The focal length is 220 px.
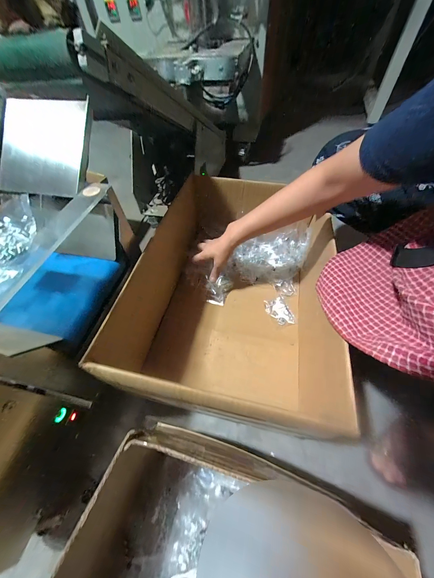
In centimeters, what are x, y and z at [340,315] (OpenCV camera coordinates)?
(19.6, 4.2, 34.4)

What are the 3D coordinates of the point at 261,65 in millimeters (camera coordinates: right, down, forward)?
(226, -1146, 1106)

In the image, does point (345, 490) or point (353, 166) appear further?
point (345, 490)

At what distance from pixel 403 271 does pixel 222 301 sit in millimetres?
405

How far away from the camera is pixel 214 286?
0.63 metres

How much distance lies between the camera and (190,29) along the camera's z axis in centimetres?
89.0

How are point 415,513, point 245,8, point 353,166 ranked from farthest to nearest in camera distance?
point 245,8 → point 415,513 → point 353,166

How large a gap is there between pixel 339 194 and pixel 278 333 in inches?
13.70

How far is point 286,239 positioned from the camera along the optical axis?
661 mm

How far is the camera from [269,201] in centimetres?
40.7

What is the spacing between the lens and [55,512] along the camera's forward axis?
360 mm

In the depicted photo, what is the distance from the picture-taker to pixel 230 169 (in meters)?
1.12

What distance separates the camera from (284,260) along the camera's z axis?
67.1 centimetres

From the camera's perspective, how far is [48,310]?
0.34 m

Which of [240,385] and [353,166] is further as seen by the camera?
[240,385]

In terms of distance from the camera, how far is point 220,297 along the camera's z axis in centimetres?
62.4

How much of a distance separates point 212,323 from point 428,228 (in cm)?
46.7

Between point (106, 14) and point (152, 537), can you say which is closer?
point (152, 537)

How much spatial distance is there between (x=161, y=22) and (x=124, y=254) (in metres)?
1.18

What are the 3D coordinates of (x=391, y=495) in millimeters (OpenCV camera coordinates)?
(307, 364, 380)

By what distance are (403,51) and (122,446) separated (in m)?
1.59

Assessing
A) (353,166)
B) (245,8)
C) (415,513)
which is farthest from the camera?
(245,8)

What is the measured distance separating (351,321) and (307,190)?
22.2cm
